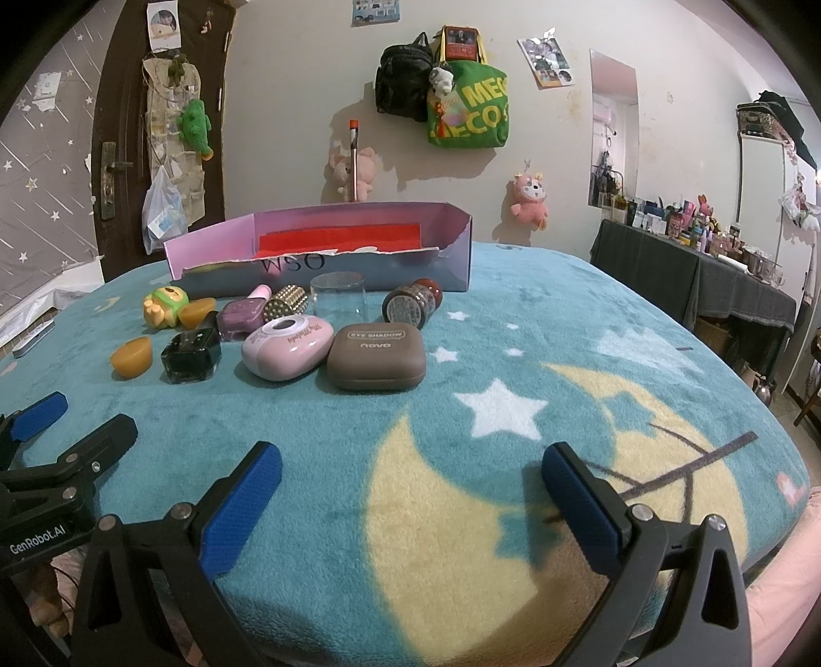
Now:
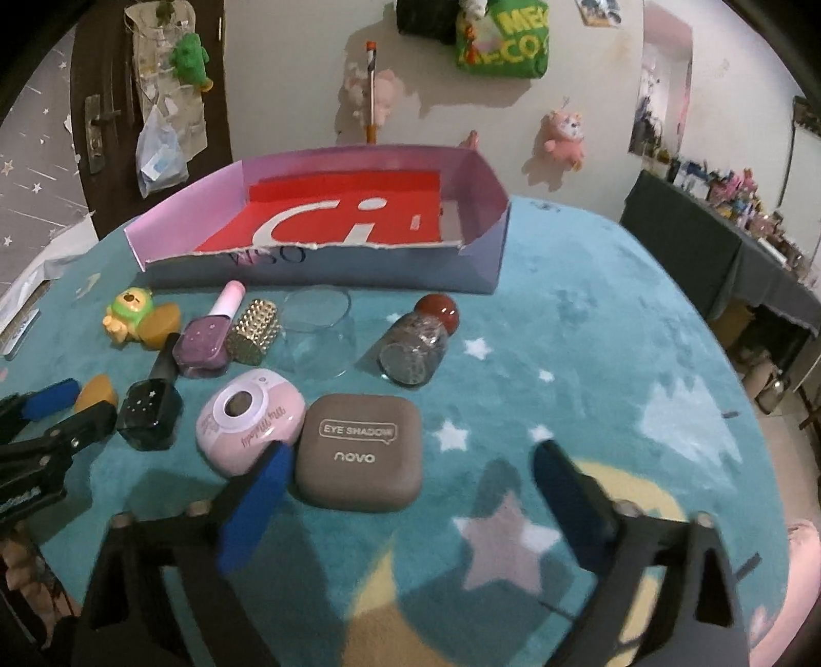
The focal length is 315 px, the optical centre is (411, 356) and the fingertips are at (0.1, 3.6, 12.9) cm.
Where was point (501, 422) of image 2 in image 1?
[482, 346]
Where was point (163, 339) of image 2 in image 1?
[203, 316]
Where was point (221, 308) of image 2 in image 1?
[256, 295]
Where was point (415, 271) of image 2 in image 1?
[407, 273]
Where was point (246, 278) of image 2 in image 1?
[271, 285]
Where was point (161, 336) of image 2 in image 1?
[201, 313]
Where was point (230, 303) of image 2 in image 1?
[261, 296]
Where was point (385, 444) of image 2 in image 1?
[397, 339]
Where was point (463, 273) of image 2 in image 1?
[442, 272]
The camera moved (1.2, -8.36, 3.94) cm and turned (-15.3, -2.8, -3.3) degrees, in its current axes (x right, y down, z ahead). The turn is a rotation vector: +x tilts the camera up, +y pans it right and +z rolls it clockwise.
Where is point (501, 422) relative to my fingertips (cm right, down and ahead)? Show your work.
Match in image 1: (482, 346)
Lens distortion: small
Corrected for the turn = (482, 346) rotated by (15.3, 2.8, 3.3) degrees = (505, 263)
Parallax in y = 263 - 422 = -159 px
Pixels from centre = 263 - 356 = -93 px
Depth = (focal length · move down - pixels from centre · move ahead) / parallax = (315 · (-8.36) - (-93) · 3.94) / (-159) = (-2633.4 - (-366.42)) / (-159) = -2266.98 / (-159) = 14.3 cm
Right of the camera ≈ 4.3 cm
Down from the camera ≈ 3.1 cm
Offset = (right, down, depth) - fingertips = (4.3, 3.1, 14.3) - (0.1, 3.6, 12.9) = (4.2, -0.5, 1.4) cm
Between the fingers? maybe
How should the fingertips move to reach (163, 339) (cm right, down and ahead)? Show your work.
Match in image 1: (203, 316)
Lens distortion: noticeable, but triangulation still works here
Corrected for the turn = (203, 316) rotated by (15.3, 2.8, 3.3) degrees = (215, 216)
Parallax in y = 216 - 339 = -123 px
Pixels from centre = 216 - 356 = -140 px
Depth = (focal length · move down - pixels from centre · move ahead) / parallax = (315 · (-8.36) - (-140) · 3.94) / (-123) = (-2633.4 - (-551.6)) / (-123) = -2081.8 / (-123) = 16.9 cm
Right of the camera ≈ -17.2 cm
Down from the camera ≈ -1.1 cm
Offset = (right, down, depth) - fingertips = (-17.2, -1.1, 16.9) - (0.1, 3.6, 12.9) = (-17.3, -4.7, 4.0) cm
Between the fingers? no
